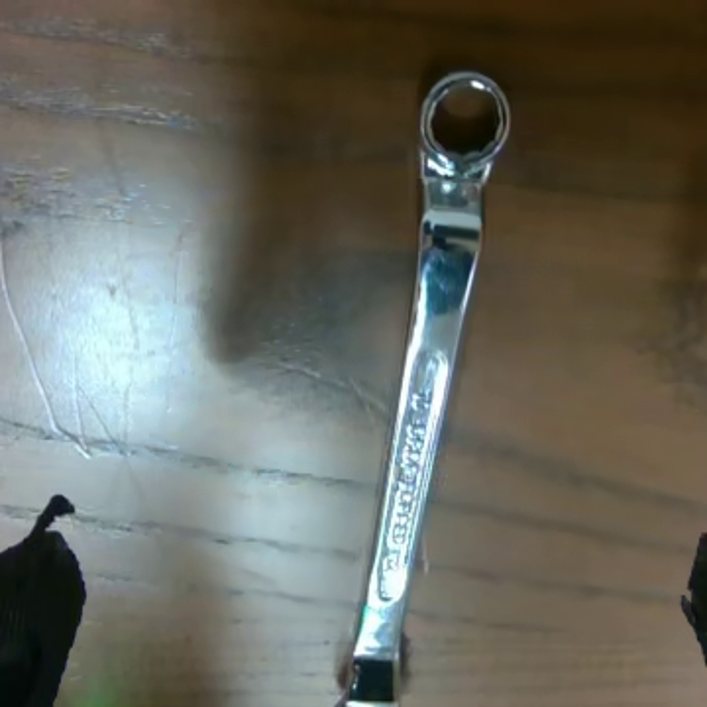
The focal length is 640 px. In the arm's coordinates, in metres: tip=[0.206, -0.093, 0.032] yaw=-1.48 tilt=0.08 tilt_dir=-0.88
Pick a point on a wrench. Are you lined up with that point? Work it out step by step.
Wrench: at (425, 374)
Spot straight below the gripper: (366, 430)
Error right in the image ≈ 0.011 m
Error up in the image ≈ 0.019 m
Image right, in the arm's axes = (cos(yaw), sin(yaw)) = (cos(-1.48), sin(-1.48)) = (0.091, -0.996)
Image up, in the arm's axes = (-sin(yaw), cos(yaw)) = (0.996, 0.091)
Move = error right * image right + error up * image up = 0.011 * (0.091, -0.996) + 0.019 * (0.996, 0.091) = (0.020, -0.009) m
New position = tip + move = (0.206, -0.093) + (0.020, -0.009) = (0.226, -0.102) m
Length of the move = sqrt(0.020^2 + (-0.009)^2) = 0.022 m
Lined up (within 0.02 m)? 0.022 >= 0.02, so no
